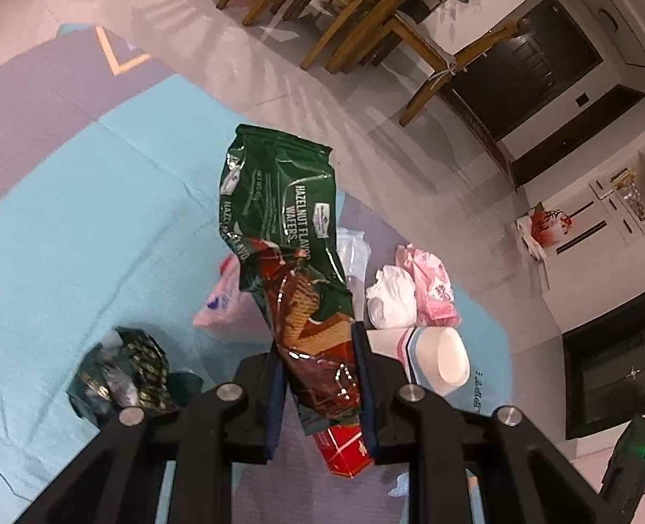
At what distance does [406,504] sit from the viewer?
23.8cm

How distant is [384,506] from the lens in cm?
22.6

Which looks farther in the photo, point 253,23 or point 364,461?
point 253,23

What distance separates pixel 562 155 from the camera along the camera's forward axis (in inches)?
109.94

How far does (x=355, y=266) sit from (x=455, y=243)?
45.75 inches

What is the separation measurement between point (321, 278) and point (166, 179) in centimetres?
19.9

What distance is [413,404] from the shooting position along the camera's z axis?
0.071 m

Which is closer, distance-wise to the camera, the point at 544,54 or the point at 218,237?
the point at 218,237

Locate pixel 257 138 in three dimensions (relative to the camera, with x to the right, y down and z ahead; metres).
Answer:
(-0.027, -0.051, 0.126)

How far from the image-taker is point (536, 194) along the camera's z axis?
2759 millimetres

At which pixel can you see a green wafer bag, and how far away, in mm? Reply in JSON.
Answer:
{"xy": [287, 250], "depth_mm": 118}

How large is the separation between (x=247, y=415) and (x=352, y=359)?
4.2cm

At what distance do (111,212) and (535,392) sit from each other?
174.5 cm

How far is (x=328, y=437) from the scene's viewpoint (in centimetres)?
21.4

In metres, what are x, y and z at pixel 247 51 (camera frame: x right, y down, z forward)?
(-0.291, -0.814, 1.035)

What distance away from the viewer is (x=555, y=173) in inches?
105.82

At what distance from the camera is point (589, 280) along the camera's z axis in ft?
5.585

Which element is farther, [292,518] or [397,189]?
[397,189]
